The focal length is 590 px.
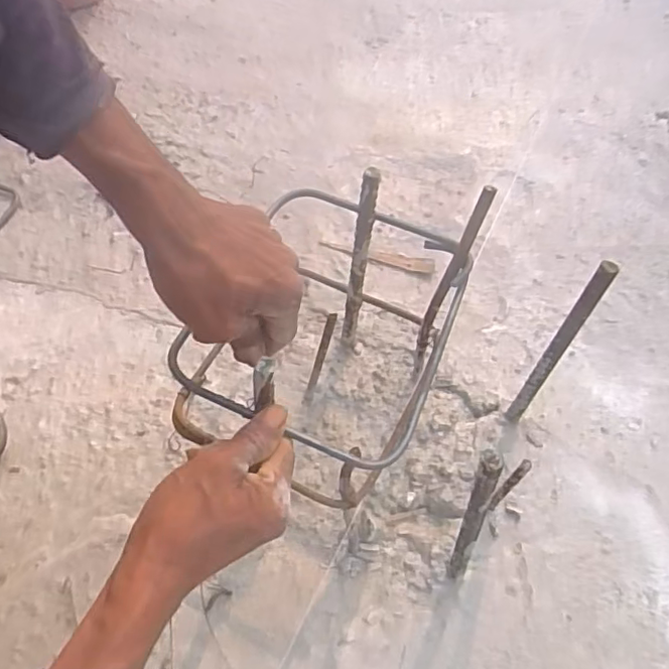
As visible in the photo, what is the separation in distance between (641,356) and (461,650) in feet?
1.350

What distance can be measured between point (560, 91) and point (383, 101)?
0.318m

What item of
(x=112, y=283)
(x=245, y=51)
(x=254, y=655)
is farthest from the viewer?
(x=245, y=51)

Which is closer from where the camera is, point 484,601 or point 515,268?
point 484,601

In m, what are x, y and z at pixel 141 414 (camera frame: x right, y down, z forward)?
(-0.198, 0.082, 0.604)

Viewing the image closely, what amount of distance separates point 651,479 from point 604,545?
0.317 feet

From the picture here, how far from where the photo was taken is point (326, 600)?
509 millimetres

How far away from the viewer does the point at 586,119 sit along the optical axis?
39.33 inches

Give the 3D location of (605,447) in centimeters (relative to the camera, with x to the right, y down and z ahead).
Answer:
(28.5, 11.9, 62.0)

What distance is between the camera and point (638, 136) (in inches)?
38.15

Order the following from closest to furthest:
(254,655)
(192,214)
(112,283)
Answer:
(192,214)
(254,655)
(112,283)

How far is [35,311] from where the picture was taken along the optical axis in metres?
0.680

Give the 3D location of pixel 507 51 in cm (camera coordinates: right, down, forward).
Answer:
(32.2, -52.7, 109.8)

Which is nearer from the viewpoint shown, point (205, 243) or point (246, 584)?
point (205, 243)

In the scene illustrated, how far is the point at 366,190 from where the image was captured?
1.598 feet

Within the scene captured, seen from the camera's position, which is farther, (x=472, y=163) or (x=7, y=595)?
(x=472, y=163)

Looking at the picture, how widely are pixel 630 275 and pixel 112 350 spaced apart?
0.653m

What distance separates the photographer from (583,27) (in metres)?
1.196

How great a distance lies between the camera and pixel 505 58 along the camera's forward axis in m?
1.098

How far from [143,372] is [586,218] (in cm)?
64.0

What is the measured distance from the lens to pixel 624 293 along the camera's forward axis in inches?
29.90

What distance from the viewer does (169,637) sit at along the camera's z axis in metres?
0.487

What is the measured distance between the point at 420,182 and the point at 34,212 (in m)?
0.522
